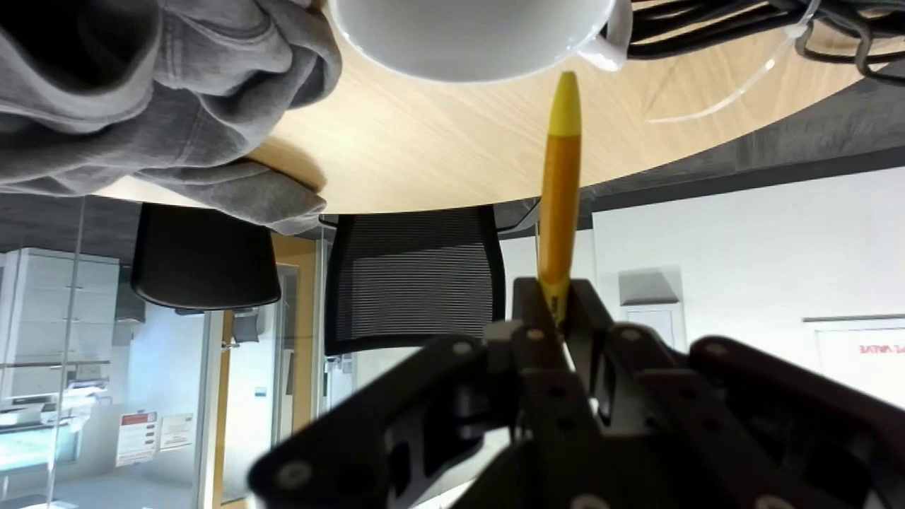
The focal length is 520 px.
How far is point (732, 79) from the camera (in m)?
0.413
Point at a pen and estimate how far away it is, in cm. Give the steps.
Location: (561, 188)
Edge pixels: (541, 197), (578, 201)
Size in pixels = √((578 - 541)² + (201 - 197)²) = 37 px
Physical size ≈ 1.1 cm
Depth = focal length · physical size / size in pixels = 520 · 1.1 / 37 = 15.5 cm
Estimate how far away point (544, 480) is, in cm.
7.5
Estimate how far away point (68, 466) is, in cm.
392.0
